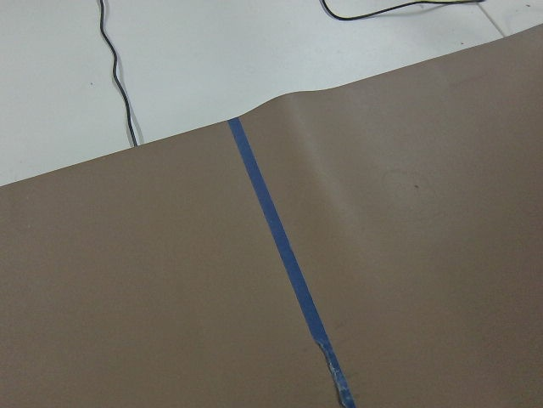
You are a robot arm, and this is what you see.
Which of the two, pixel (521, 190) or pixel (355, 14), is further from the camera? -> That would be pixel (355, 14).
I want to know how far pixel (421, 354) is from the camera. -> Its depth is about 27.2 cm.
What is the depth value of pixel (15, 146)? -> Approximately 45.2 cm.
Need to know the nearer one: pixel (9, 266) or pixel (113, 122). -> Should be pixel (9, 266).
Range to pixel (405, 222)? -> Depth: 31.2 cm.
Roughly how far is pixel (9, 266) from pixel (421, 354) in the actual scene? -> Approximately 30.7 cm.
